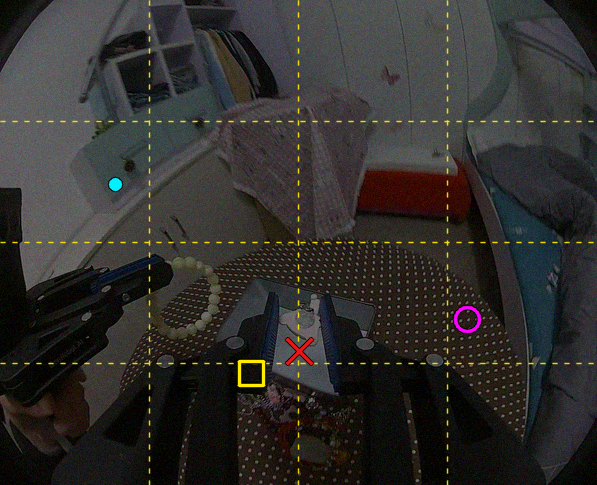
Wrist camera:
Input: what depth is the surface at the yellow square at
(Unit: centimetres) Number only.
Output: 6.6
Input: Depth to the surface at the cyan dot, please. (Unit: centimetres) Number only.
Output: 62.9
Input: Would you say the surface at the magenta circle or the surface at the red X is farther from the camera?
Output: surface at the magenta circle
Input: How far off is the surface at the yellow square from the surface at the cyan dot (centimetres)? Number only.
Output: 90.1
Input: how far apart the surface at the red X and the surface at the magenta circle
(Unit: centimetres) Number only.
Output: 21.1
